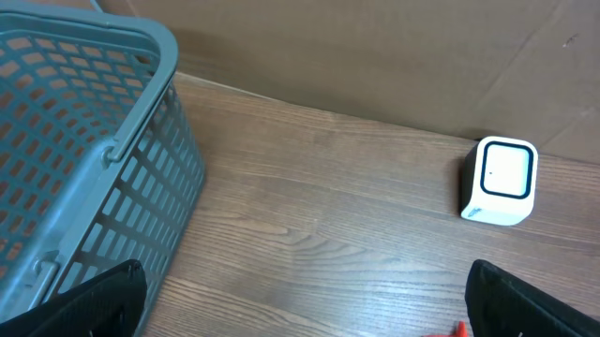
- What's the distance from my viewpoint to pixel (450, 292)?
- Approximately 46.8 cm.
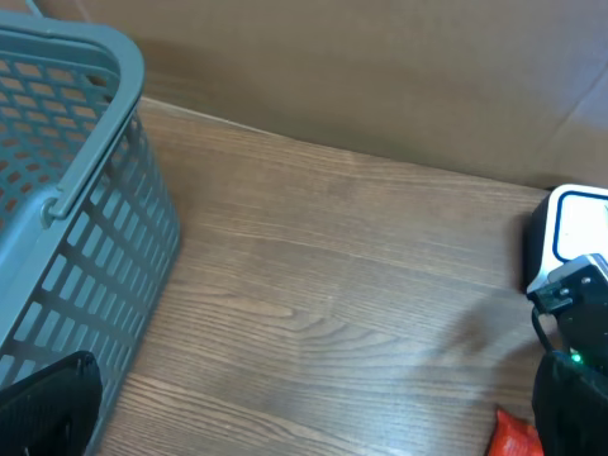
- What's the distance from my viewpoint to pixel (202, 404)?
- Approximately 47.4 cm.
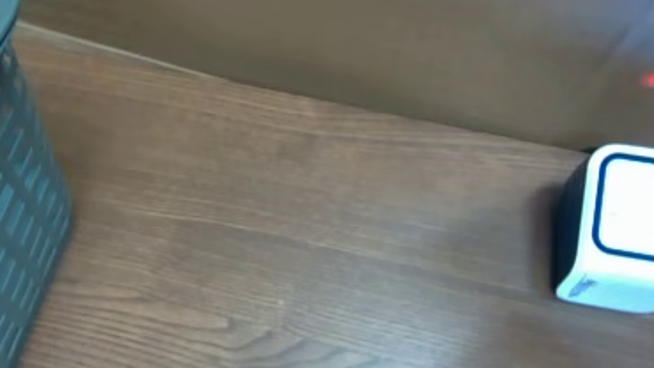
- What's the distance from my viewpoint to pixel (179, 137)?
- Approximately 59.7 cm.
